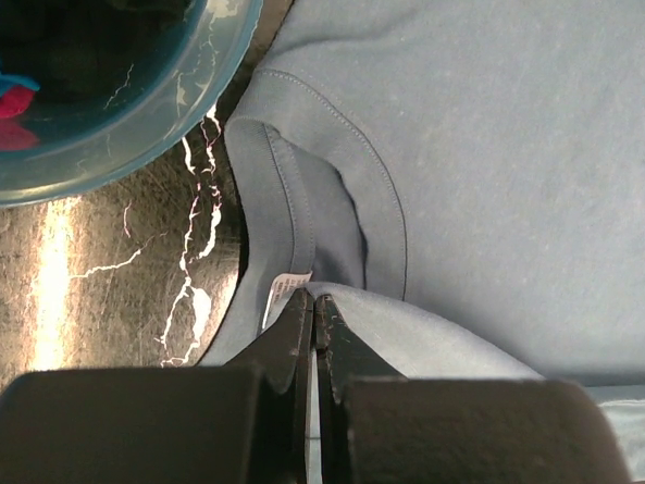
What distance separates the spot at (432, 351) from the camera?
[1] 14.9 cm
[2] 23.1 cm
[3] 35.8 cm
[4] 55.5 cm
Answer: 2
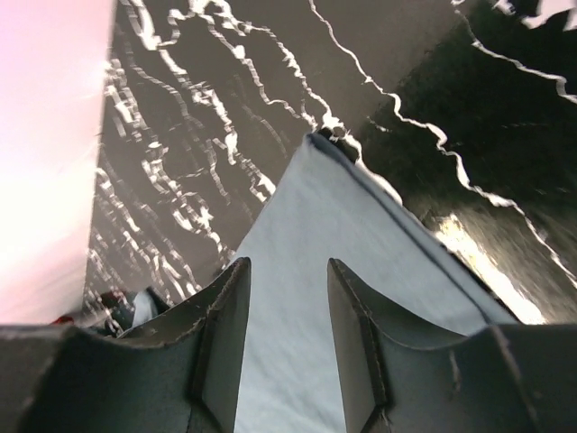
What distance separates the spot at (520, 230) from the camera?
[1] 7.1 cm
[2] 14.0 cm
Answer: 2
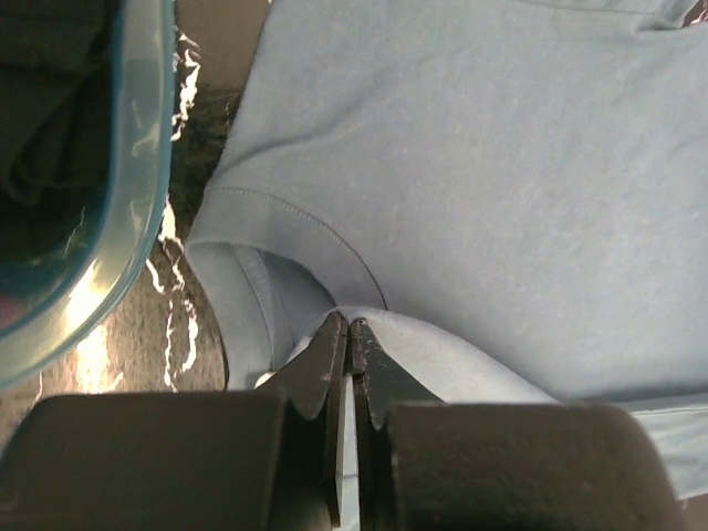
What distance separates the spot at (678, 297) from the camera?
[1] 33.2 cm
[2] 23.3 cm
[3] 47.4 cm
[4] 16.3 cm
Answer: 1
